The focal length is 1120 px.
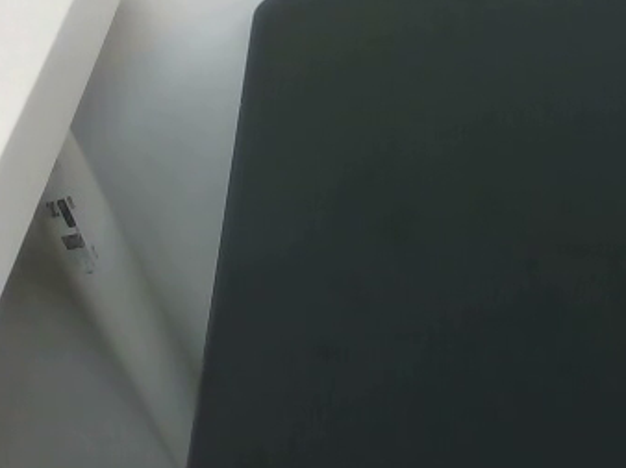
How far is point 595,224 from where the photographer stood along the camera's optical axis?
1.443 ft

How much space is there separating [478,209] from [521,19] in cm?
14.2

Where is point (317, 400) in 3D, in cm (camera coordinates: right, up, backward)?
(0.2, -6.1, -41.7)

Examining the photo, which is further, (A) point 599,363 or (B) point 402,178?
(B) point 402,178

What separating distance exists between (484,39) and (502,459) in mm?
248

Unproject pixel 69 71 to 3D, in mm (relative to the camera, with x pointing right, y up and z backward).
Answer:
(-121, 82, -581)

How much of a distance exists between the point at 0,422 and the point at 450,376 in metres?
0.64

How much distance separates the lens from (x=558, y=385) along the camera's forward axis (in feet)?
1.28

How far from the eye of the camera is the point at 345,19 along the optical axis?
0.60 metres

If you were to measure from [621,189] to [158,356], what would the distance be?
49.1 cm

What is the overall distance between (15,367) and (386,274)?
54.2cm

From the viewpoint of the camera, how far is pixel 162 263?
83.8cm

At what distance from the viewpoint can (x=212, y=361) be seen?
1.452 feet

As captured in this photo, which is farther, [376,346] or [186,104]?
[186,104]

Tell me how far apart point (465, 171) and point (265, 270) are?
0.315 feet

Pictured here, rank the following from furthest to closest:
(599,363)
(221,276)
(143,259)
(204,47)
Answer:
(143,259), (204,47), (221,276), (599,363)

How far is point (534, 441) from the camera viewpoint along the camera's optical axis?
1.240ft

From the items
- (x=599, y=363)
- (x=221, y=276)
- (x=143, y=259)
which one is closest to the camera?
(x=599, y=363)

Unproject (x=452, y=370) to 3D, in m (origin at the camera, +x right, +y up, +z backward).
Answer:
(0.051, -0.050, -0.410)

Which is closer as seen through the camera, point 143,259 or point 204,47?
point 204,47

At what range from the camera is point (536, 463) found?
0.37m

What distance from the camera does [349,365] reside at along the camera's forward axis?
0.42 metres

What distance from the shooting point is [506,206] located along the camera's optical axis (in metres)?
0.46
